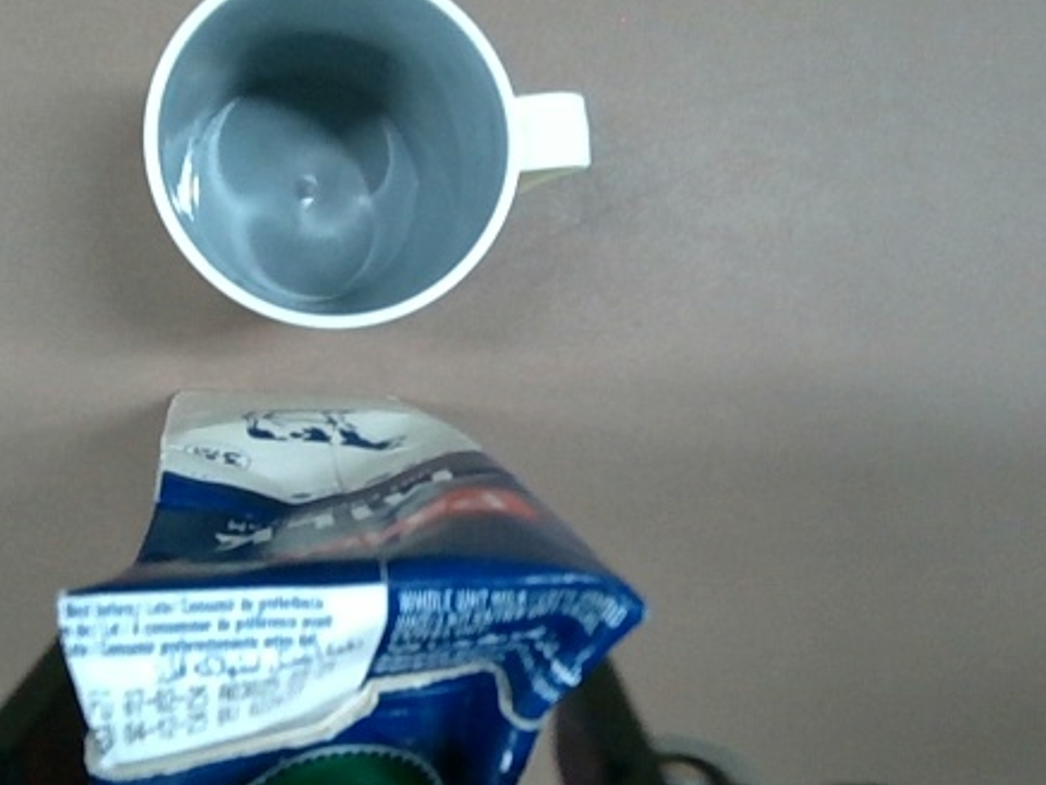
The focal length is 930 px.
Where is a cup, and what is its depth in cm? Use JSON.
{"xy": [345, 144], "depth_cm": 28.6}
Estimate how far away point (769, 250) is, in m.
0.32
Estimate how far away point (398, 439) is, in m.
0.21
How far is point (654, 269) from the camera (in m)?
0.31
